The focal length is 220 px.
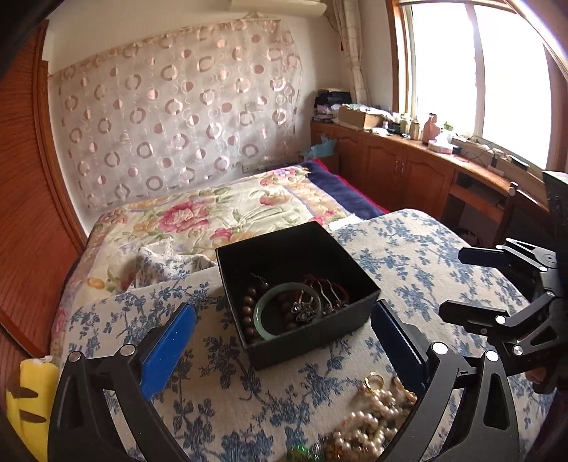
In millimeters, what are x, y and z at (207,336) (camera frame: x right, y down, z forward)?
(-82, 102, 210)

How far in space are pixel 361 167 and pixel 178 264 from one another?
1518 mm

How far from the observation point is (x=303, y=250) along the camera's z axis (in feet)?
0.921

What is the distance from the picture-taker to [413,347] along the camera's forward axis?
6.7cm

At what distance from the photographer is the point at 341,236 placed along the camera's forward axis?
1.096ft

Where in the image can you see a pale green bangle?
(288, 309)

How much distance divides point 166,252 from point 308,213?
0.614 m

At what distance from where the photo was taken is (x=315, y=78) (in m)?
1.730

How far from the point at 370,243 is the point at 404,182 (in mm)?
1249

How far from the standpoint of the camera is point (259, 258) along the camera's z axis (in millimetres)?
259

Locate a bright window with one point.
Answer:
(479, 71)

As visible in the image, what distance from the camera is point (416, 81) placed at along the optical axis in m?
1.226

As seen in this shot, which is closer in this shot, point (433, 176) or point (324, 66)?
point (433, 176)

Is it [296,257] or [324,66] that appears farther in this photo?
[324,66]

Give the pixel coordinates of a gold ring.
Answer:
(373, 382)

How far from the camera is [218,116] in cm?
162.4

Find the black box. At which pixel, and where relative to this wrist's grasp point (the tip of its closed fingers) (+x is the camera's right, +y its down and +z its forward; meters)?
[295,291], offset (0.013, 0.020, 0.105)

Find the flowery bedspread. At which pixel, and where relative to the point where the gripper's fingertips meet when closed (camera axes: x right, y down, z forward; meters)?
(213, 213), offset (-0.335, -0.169, 0.873)

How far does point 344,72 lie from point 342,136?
82.6cm

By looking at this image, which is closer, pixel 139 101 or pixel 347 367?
pixel 347 367

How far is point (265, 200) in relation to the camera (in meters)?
1.082

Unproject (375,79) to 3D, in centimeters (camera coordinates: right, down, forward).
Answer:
(85.3, -150.6, 147.1)
